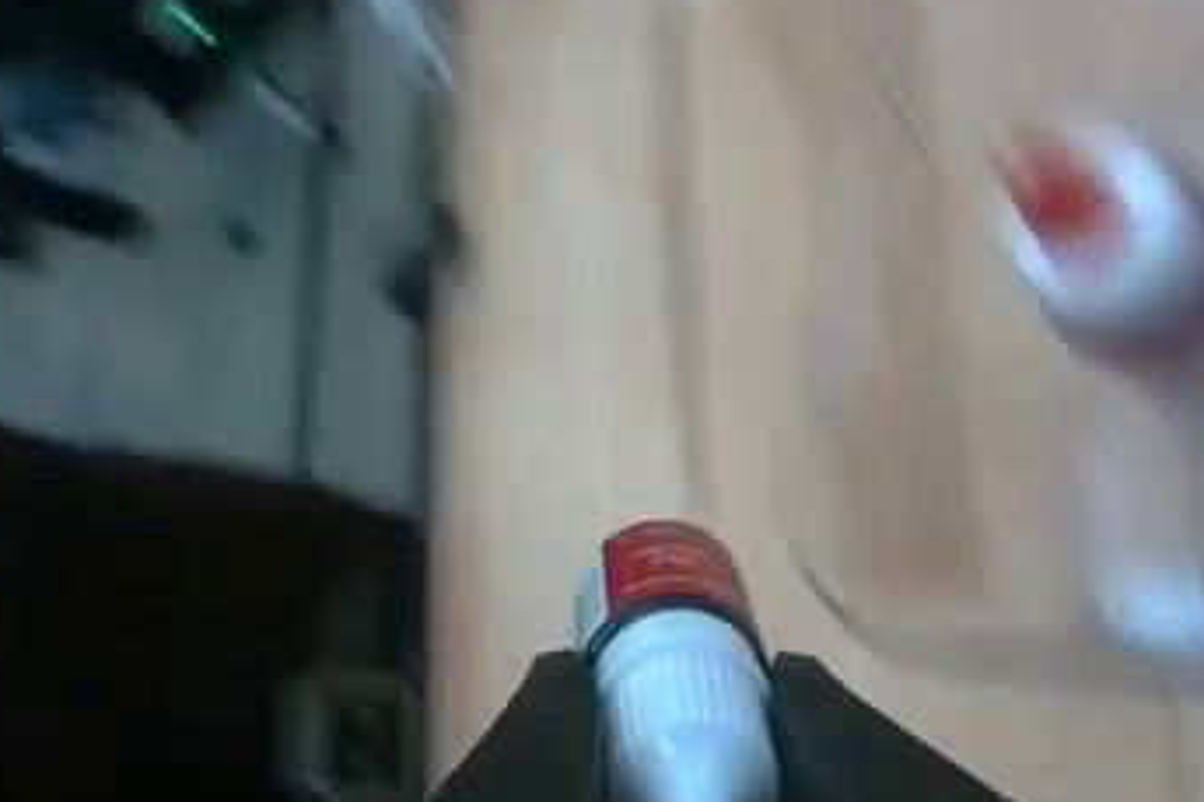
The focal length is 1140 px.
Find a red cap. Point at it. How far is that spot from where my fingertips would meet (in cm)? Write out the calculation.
Where the fingertips would meet: pixel (676, 695), depth ≈ 10.9 cm
Red cap: pixel (1062, 194), depth ≈ 18.7 cm
Forward = object depth − fingertip depth = 18.7 − 10.9 = 7.8 cm
Right of the fingertips ≈ 7.2 cm
Down from the fingertips ≈ -7.0 cm
Distance = √(forward² + right² + down²) = √(7.8² + 7.2² + (-7.0)²) = 12.7 cm
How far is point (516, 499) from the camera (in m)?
0.44
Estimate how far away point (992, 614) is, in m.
0.29
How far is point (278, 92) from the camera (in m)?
0.67
